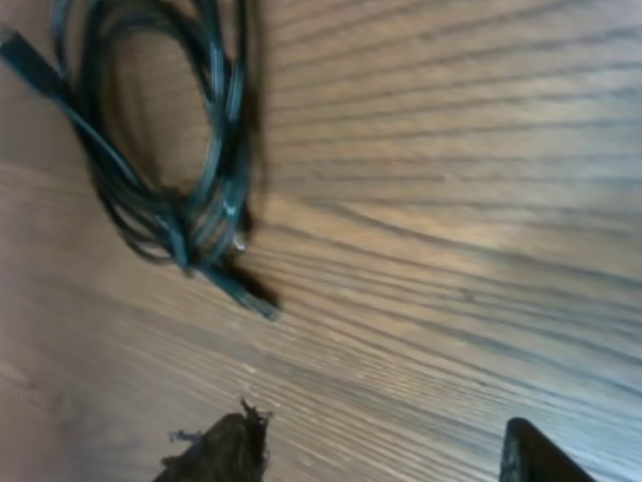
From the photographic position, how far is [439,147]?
16.8cm

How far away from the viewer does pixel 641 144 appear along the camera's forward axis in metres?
0.130

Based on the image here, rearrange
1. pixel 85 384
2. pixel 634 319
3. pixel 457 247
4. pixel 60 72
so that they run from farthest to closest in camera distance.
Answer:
pixel 85 384 > pixel 60 72 > pixel 457 247 > pixel 634 319

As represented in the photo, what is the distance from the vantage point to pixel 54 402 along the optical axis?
0.414 m

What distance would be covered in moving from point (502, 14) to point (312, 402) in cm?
16.8

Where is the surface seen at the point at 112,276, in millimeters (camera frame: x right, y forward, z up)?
(-115, 318, -20)

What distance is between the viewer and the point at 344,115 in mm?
190

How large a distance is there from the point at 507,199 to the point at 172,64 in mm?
161

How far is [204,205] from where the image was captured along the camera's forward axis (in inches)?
9.37

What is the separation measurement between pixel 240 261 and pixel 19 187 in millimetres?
207

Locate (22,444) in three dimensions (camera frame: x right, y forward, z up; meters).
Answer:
(-0.246, 0.478, -0.169)

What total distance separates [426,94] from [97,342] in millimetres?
270

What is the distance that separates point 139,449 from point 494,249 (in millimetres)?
275

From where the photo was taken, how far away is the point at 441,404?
0.189 meters

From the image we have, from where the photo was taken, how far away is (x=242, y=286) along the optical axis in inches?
9.56

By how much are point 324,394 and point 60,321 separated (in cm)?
22.6

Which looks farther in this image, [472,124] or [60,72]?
[60,72]

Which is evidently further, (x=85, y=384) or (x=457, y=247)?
(x=85, y=384)

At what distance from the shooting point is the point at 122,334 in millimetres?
326

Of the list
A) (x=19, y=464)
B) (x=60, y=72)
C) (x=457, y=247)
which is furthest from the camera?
(x=19, y=464)

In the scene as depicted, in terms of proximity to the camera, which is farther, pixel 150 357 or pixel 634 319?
pixel 150 357

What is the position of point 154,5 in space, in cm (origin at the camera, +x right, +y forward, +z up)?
(-7.0, 24.1, 10.0)

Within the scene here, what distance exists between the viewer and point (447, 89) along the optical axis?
0.162 meters
